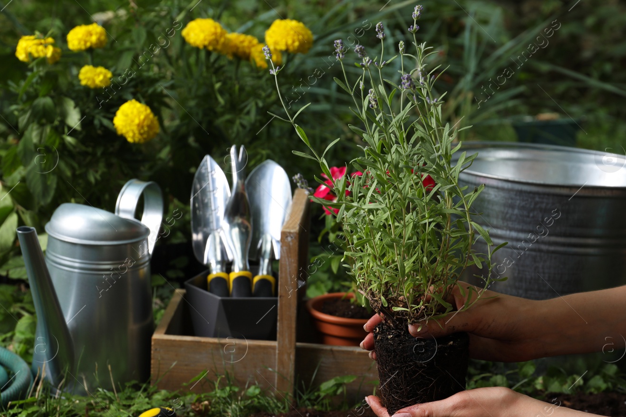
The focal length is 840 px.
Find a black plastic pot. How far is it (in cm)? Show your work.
Pixel: (230, 313)
Opposite edges: (187, 301), (276, 326)
Apparent size = √((276 − 187)² + (326 − 301)²) = 92 px
Actual size ≈ 14.6 cm
Depth = focal length × actual size / apparent size = 840 × 14.6 / 92 = 133.3 cm
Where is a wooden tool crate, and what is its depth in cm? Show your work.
Pixel: (260, 352)
Opposite edges: (151, 363), (364, 351)
Apparent size = √((364 − 151)² + (363 − 351)²) = 213 px
Actual size ≈ 33.2 cm
Depth = focal length × actual size / apparent size = 840 × 33.2 / 213 = 130.9 cm
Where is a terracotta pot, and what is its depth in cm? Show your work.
Pixel: (336, 324)
Opposite edges: (308, 299), (359, 343)
Apparent size = √((359 − 308)² + (343 − 299)²) = 67 px
Actual size ≈ 10.7 cm
Depth = focal length × actual size / apparent size = 840 × 10.7 / 67 = 134.1 cm
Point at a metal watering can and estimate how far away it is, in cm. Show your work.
Pixel: (95, 291)
Opposite edges: (78, 393), (128, 181)
Apparent size = √((128 − 78)² + (393 − 181)²) = 218 px
Actual size ≈ 33.0 cm
Depth = focal length × actual size / apparent size = 840 × 33.0 / 218 = 127.2 cm
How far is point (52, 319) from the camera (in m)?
1.24
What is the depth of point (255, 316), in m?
1.33
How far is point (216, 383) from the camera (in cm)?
130.1
